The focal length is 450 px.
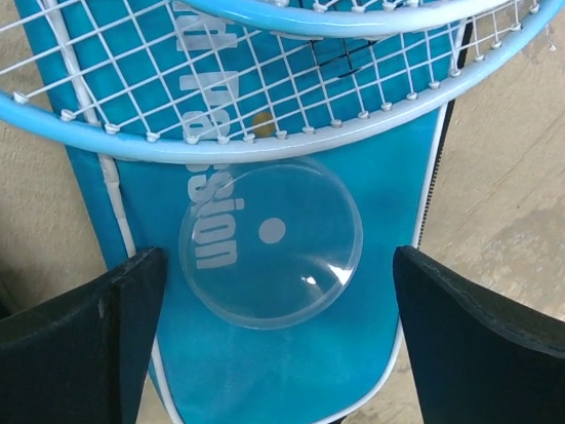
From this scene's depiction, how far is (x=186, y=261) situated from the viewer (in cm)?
15.5

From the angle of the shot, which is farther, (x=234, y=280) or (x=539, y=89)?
(x=539, y=89)

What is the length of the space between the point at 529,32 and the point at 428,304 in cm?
10.8

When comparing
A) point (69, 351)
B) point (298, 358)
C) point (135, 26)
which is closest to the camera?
point (69, 351)

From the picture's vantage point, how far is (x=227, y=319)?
6.71 inches

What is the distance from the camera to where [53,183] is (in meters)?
0.14

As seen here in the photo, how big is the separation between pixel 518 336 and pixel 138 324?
0.09m

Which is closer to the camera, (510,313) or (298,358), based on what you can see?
(510,313)

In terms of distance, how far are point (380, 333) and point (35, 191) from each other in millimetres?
149

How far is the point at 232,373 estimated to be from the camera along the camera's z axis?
180 mm

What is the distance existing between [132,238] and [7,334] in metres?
0.07

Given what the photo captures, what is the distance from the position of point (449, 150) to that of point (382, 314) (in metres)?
0.08

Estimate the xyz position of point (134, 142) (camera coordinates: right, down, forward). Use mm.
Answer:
(-40, -19, 120)

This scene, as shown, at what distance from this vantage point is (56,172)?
0.14m

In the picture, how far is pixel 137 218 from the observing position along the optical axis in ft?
0.47

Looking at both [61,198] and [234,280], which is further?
[234,280]

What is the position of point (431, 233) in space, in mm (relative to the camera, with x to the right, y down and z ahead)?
(68, 10, 205)

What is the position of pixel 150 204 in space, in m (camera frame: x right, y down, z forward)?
(-0.043, -0.002, 0.143)

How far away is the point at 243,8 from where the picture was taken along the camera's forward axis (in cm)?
10.1

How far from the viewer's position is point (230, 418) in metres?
0.18

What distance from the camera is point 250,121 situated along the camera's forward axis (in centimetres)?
13.7

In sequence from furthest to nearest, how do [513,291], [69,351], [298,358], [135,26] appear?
[513,291] > [298,358] > [135,26] > [69,351]

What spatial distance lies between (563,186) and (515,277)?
0.05 m
